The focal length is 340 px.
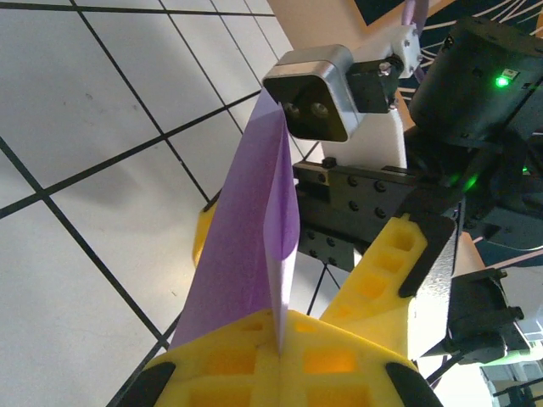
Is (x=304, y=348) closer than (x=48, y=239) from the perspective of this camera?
Yes

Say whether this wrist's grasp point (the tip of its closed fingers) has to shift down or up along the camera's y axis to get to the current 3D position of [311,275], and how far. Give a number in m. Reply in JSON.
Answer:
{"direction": "down", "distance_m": 0.037}

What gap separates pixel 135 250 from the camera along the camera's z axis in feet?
0.643

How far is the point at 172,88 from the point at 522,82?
0.236 metres

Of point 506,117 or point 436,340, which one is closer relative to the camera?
point 436,340

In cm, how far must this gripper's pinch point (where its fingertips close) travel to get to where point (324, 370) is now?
2.3

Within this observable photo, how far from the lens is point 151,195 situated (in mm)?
220

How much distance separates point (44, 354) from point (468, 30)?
0.249 meters

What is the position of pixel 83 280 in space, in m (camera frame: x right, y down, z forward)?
(-0.094, 0.038, 0.167)

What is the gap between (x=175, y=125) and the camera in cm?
26.2

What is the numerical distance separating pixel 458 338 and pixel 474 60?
0.309 m

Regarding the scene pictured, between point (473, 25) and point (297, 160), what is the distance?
10.10 inches

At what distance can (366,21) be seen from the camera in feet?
1.862

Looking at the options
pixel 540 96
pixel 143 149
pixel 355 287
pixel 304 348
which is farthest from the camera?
pixel 143 149

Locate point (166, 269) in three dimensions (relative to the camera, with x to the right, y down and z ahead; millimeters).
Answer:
(-64, 40, 208)

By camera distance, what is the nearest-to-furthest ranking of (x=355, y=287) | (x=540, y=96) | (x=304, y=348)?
(x=304, y=348) < (x=355, y=287) < (x=540, y=96)

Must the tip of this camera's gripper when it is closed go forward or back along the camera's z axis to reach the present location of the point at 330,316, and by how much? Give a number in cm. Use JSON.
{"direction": "forward", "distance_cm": 3.5}

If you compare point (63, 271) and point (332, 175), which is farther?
point (332, 175)

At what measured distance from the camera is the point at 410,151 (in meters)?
0.195

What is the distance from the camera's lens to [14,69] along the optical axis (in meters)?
0.177

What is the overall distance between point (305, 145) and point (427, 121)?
0.265 m

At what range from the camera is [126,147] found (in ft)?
0.712

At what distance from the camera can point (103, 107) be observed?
21.4cm

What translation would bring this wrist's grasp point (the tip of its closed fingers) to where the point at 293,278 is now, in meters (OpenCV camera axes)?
(0.021, 0.034, 0.222)

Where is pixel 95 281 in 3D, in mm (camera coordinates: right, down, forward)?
(-90, 39, 171)

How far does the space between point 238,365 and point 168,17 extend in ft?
1.063

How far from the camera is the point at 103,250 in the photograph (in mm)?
180
